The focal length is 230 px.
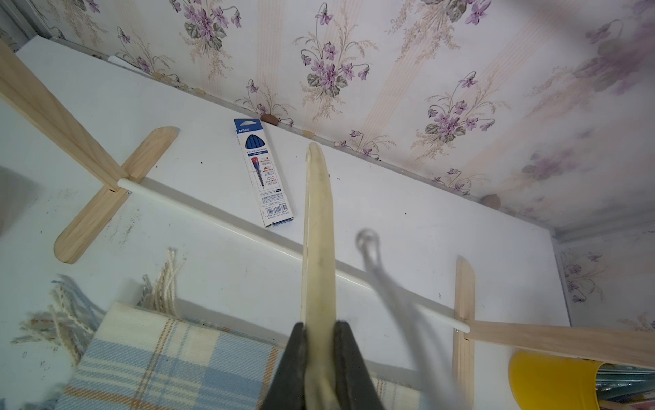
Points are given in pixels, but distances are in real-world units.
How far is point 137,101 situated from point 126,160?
121 mm

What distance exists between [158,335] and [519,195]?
2.328 ft

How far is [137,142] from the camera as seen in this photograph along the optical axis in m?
0.381

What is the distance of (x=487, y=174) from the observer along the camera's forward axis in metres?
0.493

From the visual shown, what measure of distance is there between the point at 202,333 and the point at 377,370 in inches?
9.88

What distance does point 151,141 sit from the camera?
14.80 inches

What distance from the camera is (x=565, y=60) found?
304mm

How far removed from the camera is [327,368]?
0.077m

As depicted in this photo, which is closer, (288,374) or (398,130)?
(288,374)

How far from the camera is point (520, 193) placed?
516mm

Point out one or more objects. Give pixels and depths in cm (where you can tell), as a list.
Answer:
- hook [369,241]: 41.7 cm
- hanger [225,224]

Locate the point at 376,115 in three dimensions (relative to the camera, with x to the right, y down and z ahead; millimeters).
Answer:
(101, -154, 434)

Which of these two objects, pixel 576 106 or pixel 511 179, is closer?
pixel 576 106

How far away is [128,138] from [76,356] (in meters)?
0.292

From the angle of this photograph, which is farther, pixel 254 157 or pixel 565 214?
pixel 565 214

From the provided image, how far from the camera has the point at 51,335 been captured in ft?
0.868

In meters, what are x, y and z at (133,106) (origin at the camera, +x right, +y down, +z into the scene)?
(-0.332, -0.157, 0.402)

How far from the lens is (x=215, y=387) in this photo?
27.6 cm
